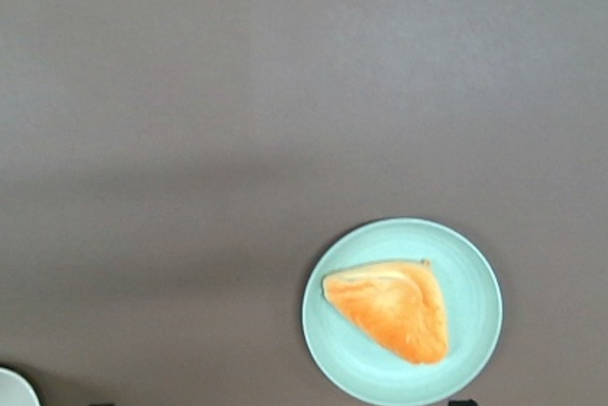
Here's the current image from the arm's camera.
Query: What is the Euclidean distance from the gripper fingertips to the green plate at [339, 357]? [inches] Roughly is fine.
Result: 17 in
